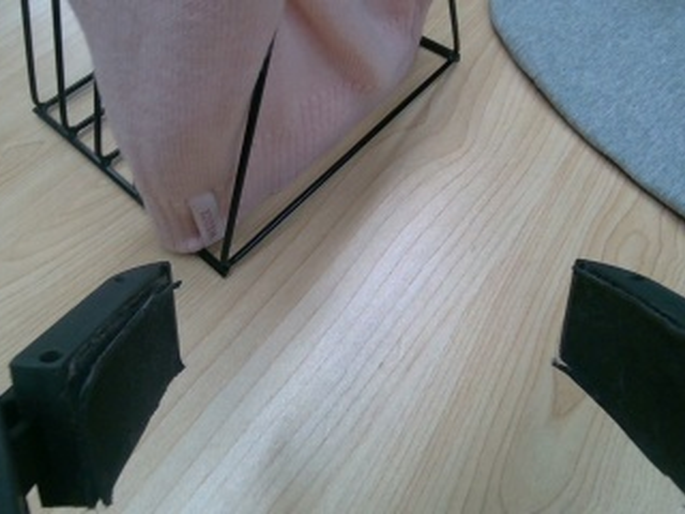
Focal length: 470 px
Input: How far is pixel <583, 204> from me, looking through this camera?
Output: about 22.9 centimeters
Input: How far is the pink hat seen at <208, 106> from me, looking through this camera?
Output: about 13.7 centimeters
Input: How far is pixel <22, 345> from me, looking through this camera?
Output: about 19.0 centimeters
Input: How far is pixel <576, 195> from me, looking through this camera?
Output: about 23.2 centimeters
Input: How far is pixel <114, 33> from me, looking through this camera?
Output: about 12.4 centimeters
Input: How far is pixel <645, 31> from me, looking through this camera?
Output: about 29.1 centimeters
